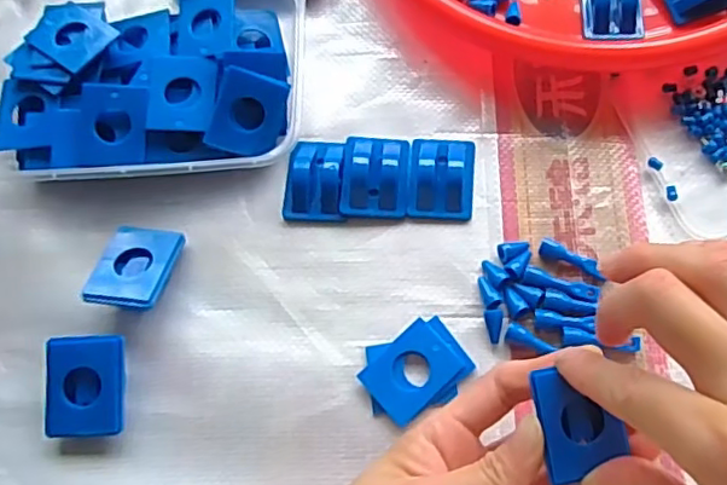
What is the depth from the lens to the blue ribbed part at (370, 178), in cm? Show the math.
Edges: (374, 138), (374, 219)
Actual span across the line of sight ≈ 4.2 cm
Apparent span = 219 - 138 = 81 px
Focal length ≈ 690 px
Depth = focal length * actual span / apparent span = 690 * 4.2 / 81 = 35.8 cm
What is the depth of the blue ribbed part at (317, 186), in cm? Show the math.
Edges: (313, 142), (313, 221)
Actual span across the line of sight ≈ 4.1 cm
Apparent span = 221 - 142 = 79 px
Depth = focal length * actual span / apparent span = 690 * 4.1 / 79 = 35.8 cm
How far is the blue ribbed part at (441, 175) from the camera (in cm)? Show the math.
Edges: (441, 140), (441, 220)
Actual span across the line of sight ≈ 4.2 cm
Apparent span = 220 - 140 = 80 px
Depth = focal length * actual span / apparent span = 690 * 4.2 / 80 = 36.2 cm
